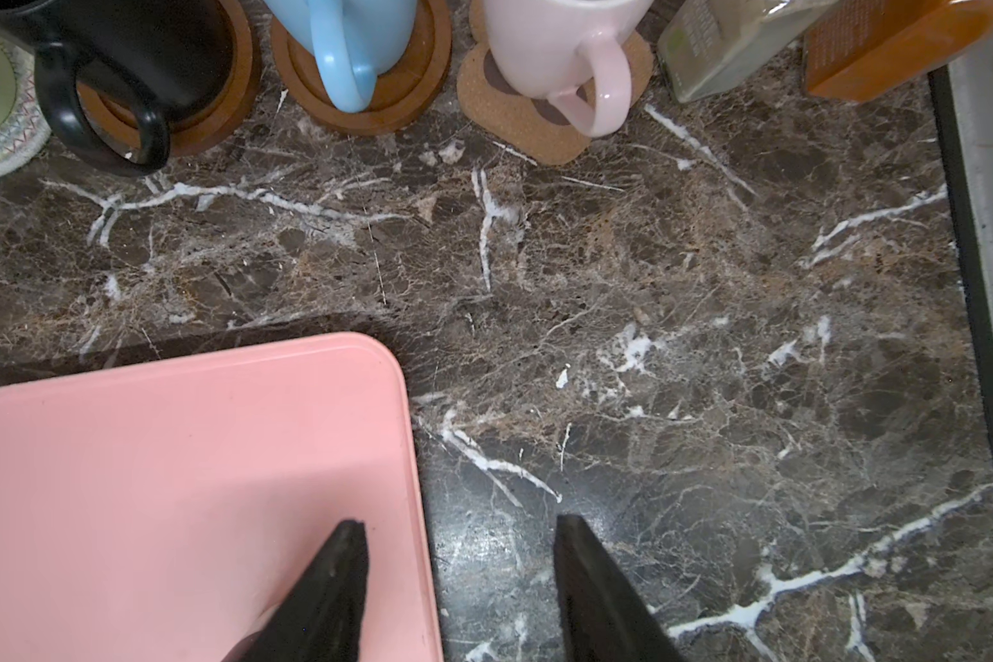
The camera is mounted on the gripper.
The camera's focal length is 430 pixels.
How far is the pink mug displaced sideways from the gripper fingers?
right by 0.046m
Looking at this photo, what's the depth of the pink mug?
0.169m
